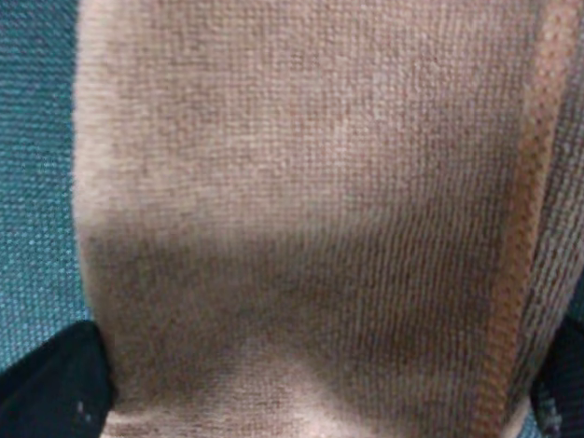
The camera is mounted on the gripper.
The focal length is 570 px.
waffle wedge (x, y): not in the image
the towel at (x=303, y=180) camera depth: 0.093 m
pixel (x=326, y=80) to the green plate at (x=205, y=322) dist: can't see any green plate
